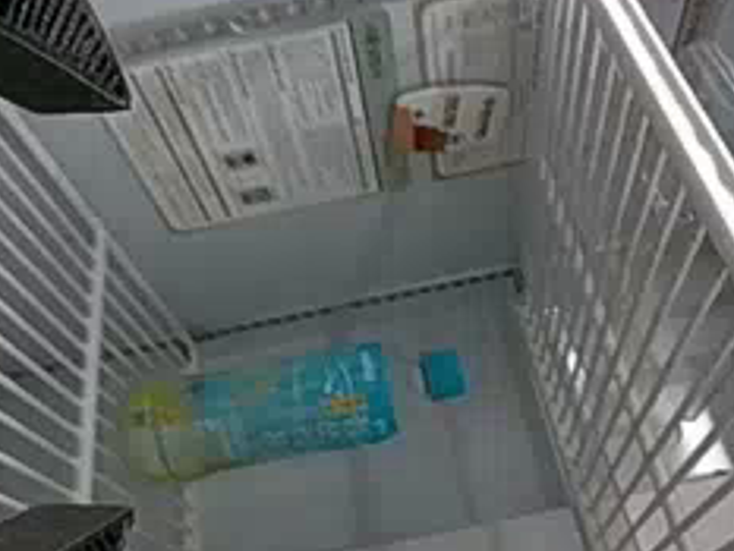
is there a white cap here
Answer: no
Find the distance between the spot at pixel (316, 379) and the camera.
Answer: 394mm
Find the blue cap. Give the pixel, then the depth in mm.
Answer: (442, 373), 404mm
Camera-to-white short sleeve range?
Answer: not visible
